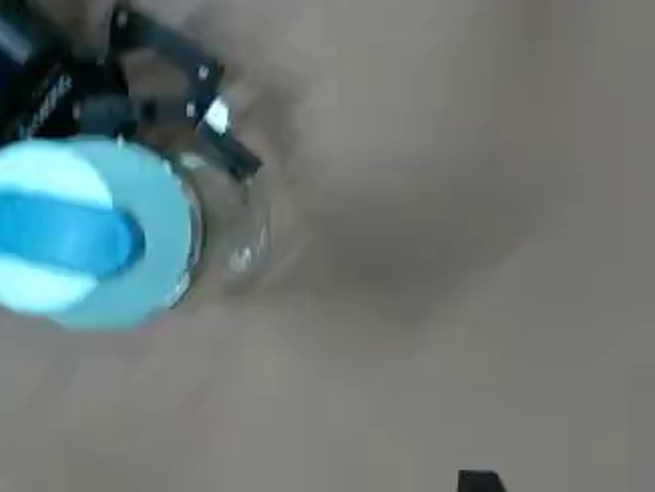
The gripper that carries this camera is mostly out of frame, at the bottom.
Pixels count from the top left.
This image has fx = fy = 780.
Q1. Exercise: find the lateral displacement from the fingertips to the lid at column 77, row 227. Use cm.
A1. Left 5.1 centimetres.

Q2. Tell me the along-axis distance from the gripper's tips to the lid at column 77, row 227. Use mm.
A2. 81 millimetres.

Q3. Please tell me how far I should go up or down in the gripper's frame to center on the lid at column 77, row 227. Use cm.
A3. Up 4.0 centimetres.

